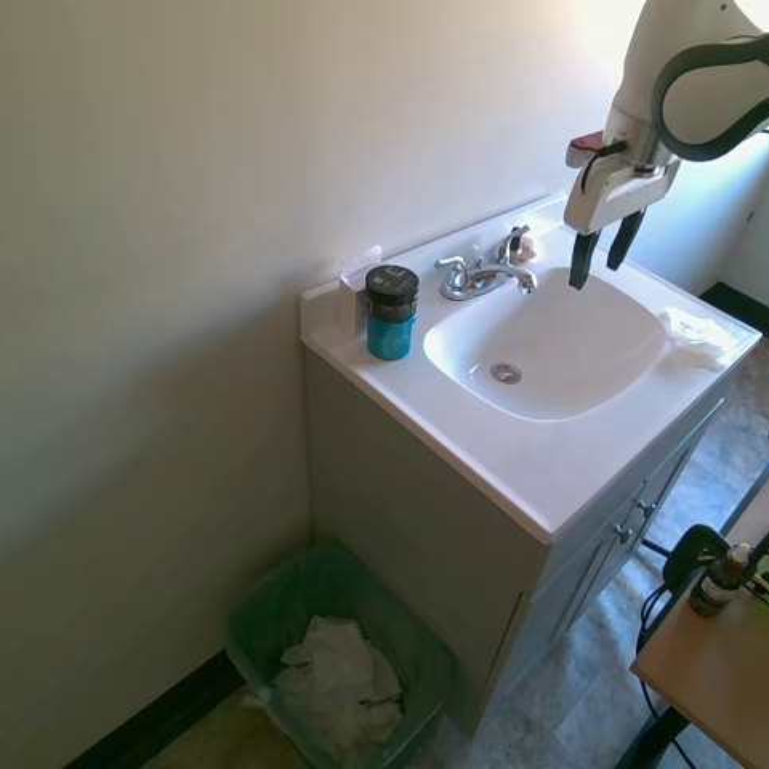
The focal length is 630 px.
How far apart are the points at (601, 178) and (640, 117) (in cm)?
7.5
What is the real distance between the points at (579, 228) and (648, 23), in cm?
21.2
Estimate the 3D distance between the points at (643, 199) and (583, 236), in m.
0.095
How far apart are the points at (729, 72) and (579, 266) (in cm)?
29.8
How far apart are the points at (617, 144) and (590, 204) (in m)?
0.076
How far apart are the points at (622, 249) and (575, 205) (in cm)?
16.8
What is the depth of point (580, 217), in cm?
71.3
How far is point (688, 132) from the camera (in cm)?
57.3
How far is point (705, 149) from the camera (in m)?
0.578
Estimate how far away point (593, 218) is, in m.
0.717
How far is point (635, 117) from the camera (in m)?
0.680
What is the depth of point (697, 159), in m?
0.597
